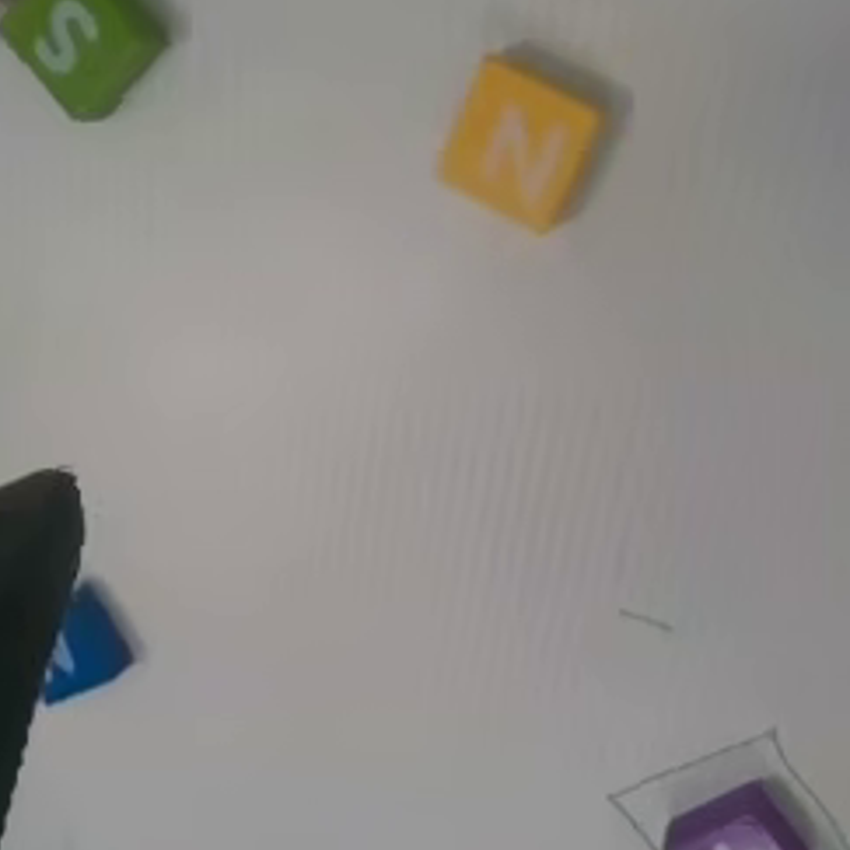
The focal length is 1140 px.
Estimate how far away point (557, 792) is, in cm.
33.8
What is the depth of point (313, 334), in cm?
30.2
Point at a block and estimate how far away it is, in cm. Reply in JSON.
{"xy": [522, 141], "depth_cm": 25.2}
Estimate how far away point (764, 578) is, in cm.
29.3
